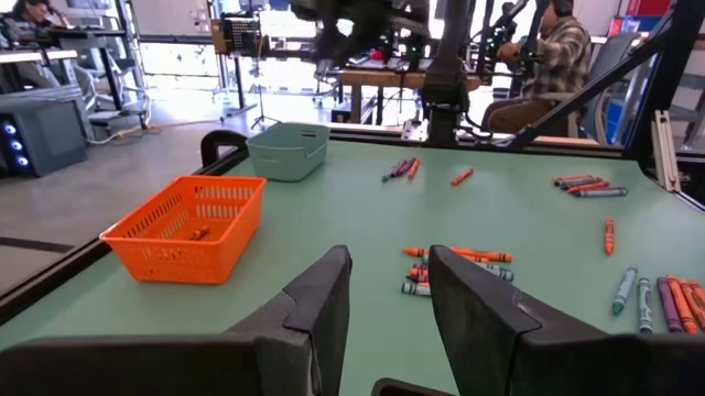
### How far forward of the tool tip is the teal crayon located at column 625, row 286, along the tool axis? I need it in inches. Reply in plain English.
In the pointing direction, the distance still to close between the jaws and the teal crayon located at column 625, row 286 is 8.2 inches.

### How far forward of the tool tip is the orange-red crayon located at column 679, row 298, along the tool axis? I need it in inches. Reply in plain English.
In the pointing direction, the distance still to close between the jaws and the orange-red crayon located at column 679, row 298 is 7.4 inches.

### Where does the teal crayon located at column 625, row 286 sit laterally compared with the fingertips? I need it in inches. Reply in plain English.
Centering the tool tip on the teal crayon located at column 625, row 286 calls for a sideways translation of 10.2 inches right.

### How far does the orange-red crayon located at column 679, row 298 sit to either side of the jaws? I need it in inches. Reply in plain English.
The left-right offset of the orange-red crayon located at column 679, row 298 with respect to the end effector is 11.6 inches right.

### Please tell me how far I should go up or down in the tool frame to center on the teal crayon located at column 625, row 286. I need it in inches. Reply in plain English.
To bring the jaws onto the teal crayon located at column 625, row 286 vertically in the wrist view, the gripper should travel 5.7 inches down.

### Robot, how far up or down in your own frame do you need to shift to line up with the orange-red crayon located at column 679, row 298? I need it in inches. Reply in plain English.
To line the gripper up with the orange-red crayon located at column 679, row 298 in its own frame, it must move 5.7 inches down.

